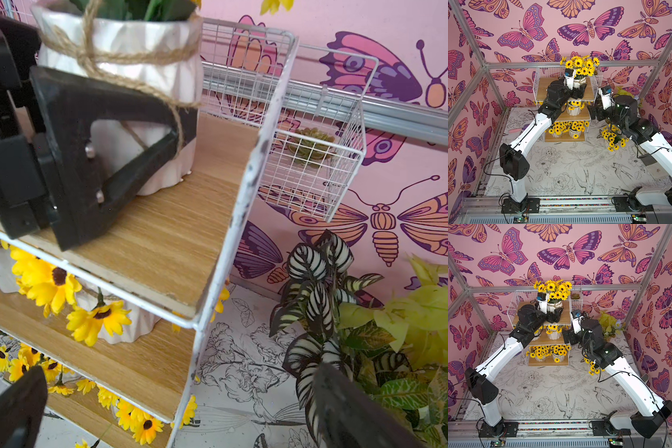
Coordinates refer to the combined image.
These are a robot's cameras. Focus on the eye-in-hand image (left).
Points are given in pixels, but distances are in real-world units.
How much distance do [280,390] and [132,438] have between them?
0.263 m

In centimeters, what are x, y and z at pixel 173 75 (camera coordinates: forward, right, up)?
(12.0, -2.3, 6.2)

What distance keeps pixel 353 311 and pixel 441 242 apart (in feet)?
0.816

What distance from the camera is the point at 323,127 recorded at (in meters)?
0.441

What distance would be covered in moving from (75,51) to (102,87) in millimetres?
19

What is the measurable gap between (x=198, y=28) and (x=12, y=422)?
0.153 m

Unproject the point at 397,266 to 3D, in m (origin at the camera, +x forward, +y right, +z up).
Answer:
(0.551, 0.308, -0.073)

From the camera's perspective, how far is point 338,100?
387 millimetres

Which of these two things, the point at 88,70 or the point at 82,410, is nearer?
the point at 88,70

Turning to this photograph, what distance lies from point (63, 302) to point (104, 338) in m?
0.126

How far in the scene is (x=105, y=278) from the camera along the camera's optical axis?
0.397 feet

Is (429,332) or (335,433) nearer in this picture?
(335,433)

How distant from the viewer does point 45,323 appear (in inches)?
9.57

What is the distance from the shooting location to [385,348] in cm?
33.4

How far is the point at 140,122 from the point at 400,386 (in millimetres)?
371

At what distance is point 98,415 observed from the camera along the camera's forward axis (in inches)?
15.60

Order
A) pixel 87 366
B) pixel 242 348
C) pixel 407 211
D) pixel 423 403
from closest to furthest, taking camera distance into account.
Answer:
pixel 87 366, pixel 423 403, pixel 407 211, pixel 242 348

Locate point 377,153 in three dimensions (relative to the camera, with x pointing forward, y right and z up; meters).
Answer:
(0.452, 0.225, 0.098)

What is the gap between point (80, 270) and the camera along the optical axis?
12.2 cm

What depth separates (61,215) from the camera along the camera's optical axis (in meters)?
0.109

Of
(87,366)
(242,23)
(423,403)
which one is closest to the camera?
(87,366)

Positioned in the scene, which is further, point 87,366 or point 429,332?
point 429,332

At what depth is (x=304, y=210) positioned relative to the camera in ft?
1.762
